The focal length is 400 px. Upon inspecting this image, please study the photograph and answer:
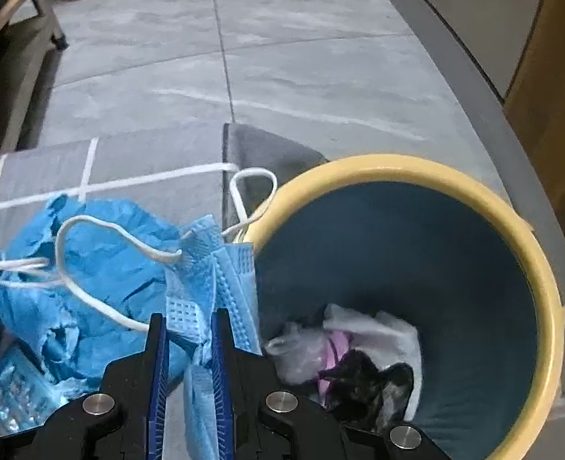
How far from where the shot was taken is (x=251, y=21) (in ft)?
2.762

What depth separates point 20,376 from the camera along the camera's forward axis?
23.1 cm

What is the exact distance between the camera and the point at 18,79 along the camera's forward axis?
0.613 m

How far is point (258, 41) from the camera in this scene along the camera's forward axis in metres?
0.800

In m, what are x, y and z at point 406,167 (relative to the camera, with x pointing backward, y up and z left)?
(-0.304, 0.047, -0.099)

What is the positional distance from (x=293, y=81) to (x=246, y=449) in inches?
29.05

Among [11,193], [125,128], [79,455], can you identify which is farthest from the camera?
[125,128]

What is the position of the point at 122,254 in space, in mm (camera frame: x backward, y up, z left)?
(-302, -20, 127)

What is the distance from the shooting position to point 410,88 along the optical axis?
2.379 ft

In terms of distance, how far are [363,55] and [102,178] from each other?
63.2 cm

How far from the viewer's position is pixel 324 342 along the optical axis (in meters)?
0.455

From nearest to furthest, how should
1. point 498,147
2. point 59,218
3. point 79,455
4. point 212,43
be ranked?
point 79,455 < point 59,218 < point 498,147 < point 212,43

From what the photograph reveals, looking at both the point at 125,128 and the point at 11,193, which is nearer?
the point at 11,193

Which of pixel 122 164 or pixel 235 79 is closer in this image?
pixel 122 164

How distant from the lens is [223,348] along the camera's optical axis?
3.85 inches

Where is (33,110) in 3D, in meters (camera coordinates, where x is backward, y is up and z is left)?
(-0.724, 0.265, 0.529)

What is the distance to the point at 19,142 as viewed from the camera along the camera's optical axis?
680 millimetres

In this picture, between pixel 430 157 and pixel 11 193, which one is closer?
pixel 11 193

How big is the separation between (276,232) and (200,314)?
0.157 meters

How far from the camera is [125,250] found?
0.304 meters

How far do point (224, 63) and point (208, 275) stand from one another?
72.3 centimetres

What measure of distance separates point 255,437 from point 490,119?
0.694 m

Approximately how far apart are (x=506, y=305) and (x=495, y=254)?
0.141ft
